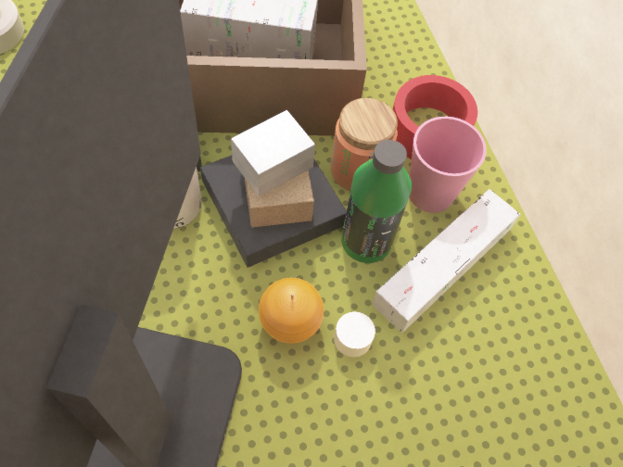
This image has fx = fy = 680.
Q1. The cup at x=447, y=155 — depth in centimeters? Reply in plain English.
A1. I'd say 79.5 centimeters.

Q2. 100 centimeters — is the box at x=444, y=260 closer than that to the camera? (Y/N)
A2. Y

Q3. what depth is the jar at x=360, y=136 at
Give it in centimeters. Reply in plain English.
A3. The camera is 72.8 centimeters from the jar at x=360, y=136.

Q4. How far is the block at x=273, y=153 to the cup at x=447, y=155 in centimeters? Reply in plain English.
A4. My estimate is 22.1 centimeters.

